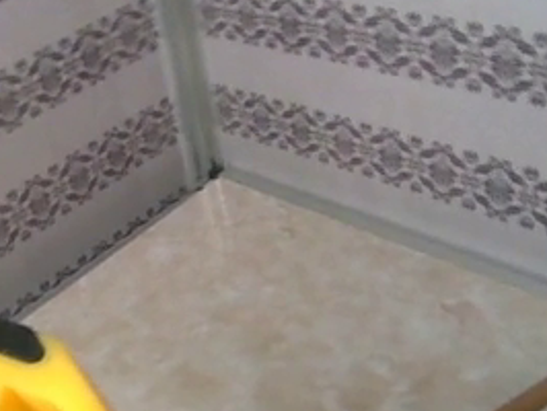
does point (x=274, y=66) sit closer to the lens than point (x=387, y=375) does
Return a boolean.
False
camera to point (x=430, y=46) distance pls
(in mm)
788
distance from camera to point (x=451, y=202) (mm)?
866
